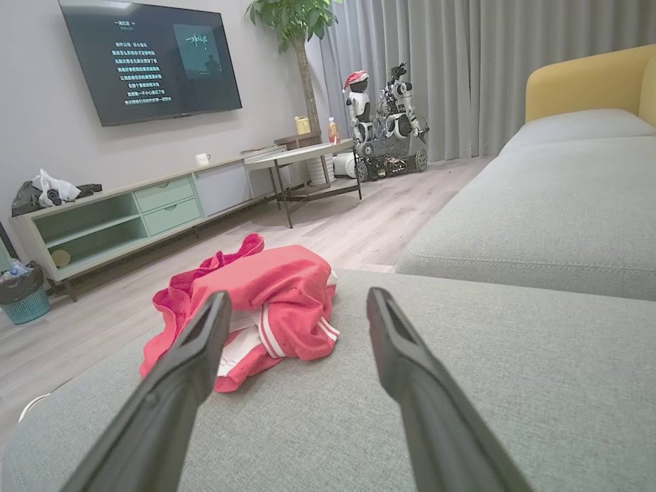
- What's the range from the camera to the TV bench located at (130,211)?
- 2.03 metres
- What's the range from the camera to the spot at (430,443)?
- 0.06 metres
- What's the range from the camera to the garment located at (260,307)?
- 0.35 metres
